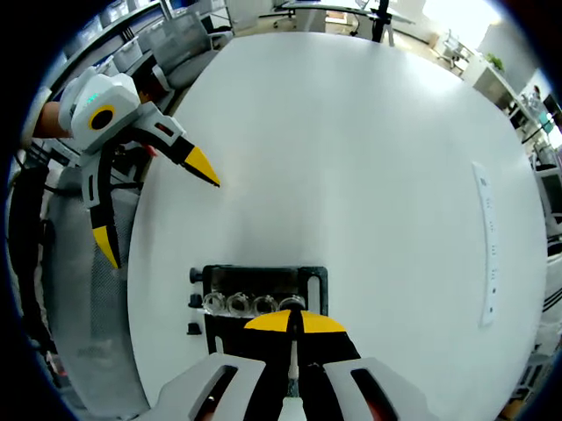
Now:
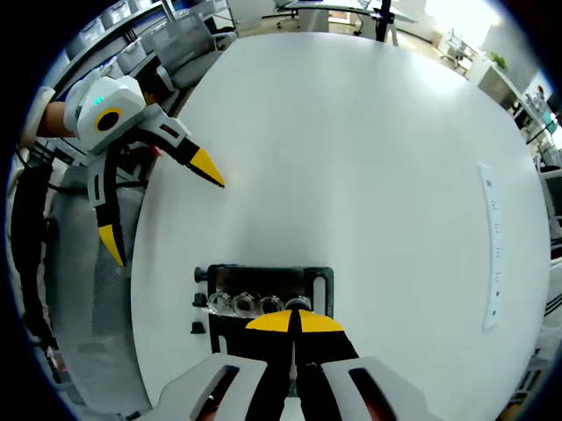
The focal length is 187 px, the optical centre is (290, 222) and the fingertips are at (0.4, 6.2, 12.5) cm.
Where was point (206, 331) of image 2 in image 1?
[202, 331]
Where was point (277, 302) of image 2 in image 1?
[271, 301]
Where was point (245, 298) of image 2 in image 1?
[239, 298]
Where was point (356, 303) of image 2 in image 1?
[351, 302]
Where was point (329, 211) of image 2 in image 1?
[324, 210]
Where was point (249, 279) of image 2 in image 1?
[244, 279]
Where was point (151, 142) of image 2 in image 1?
[146, 141]
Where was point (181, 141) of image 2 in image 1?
[176, 139]
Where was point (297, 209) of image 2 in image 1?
[291, 208]
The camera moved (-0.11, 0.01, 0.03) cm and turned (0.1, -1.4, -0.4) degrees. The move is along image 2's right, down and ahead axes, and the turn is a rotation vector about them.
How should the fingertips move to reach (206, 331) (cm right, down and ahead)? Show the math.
In image 1: (202, 331)
Lens distortion: too large to triangulate
Depth: about 18.1 cm
Right of the camera: about -10.2 cm
Down from the camera: about 13.2 cm
Offset = (right, down, depth) - fingertips = (-10.2, 13.2, 18.1) - (0.4, 6.2, 12.5) = (-10.6, 7.0, 5.6) cm
Is that point where the fingertips would close? no
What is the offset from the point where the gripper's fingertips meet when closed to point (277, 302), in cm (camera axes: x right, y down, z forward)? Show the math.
In image 1: (271, 301)
Lens distortion: small
With the camera's turn undone = (271, 301) rotated by (-0.1, 1.4, 0.4) degrees = (275, 301)
Parallax in x = 275 - 277 = -2 px, too small to triangulate
Depth: about 13.5 cm
Right of the camera: about -1.0 cm
Down from the camera: about 6.2 cm
Offset = (right, down, depth) - fingertips = (-1.0, 6.2, 13.5) - (0.4, 6.2, 12.5) = (-1.4, 0.0, 1.0) cm
Is that point where the fingertips would close? maybe
